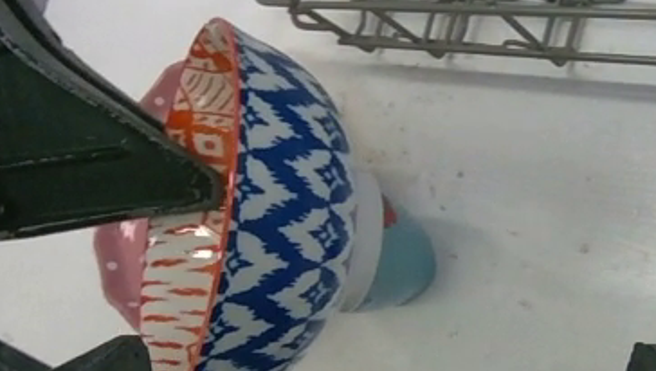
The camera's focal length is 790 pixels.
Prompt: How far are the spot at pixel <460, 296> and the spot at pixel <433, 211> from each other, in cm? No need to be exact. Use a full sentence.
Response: The distance of the spot at pixel <460, 296> from the spot at pixel <433, 211> is about 6 centimeters.

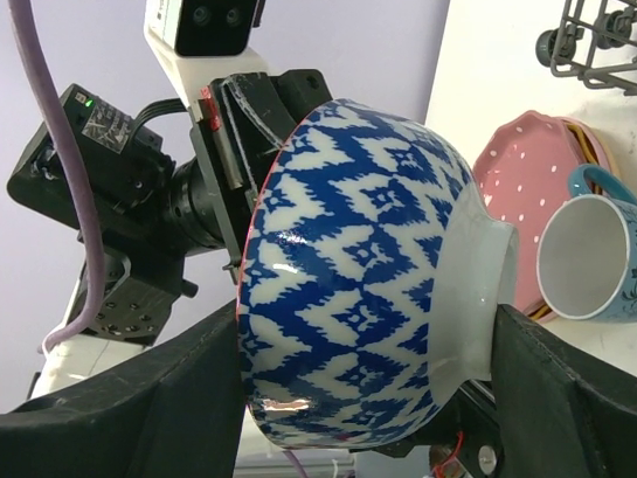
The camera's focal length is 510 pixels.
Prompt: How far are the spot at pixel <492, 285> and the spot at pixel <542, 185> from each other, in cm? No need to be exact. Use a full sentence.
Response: The distance of the spot at pixel <492, 285> from the spot at pixel <542, 185> is about 34 centimeters.

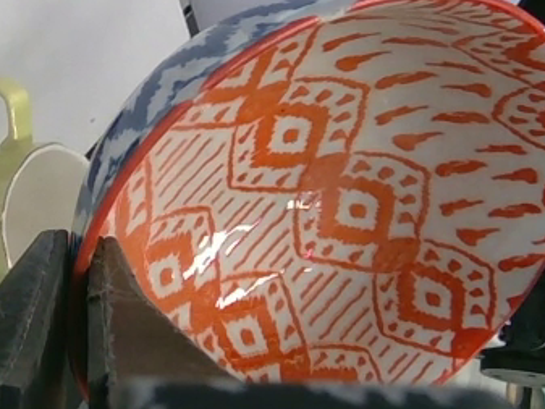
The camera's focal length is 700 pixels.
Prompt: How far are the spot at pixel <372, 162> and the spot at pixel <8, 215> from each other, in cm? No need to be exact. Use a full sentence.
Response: The distance of the spot at pixel <372, 162> from the spot at pixel <8, 215> is about 20 centimeters.

